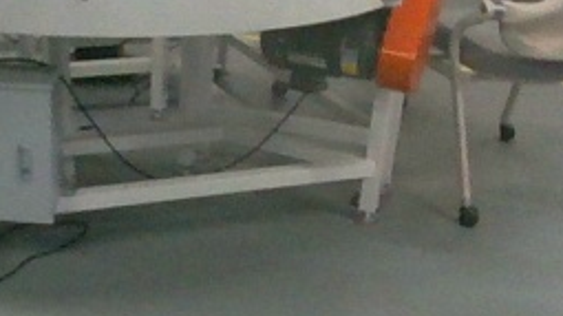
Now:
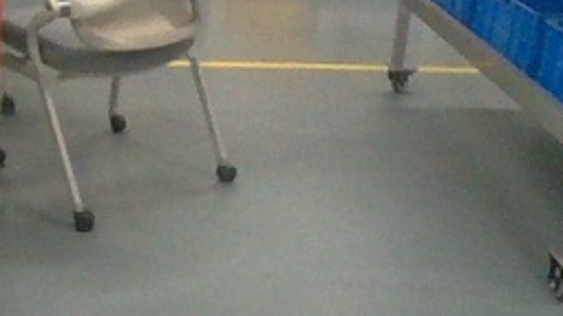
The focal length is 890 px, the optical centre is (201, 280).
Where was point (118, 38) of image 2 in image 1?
[542, 47]
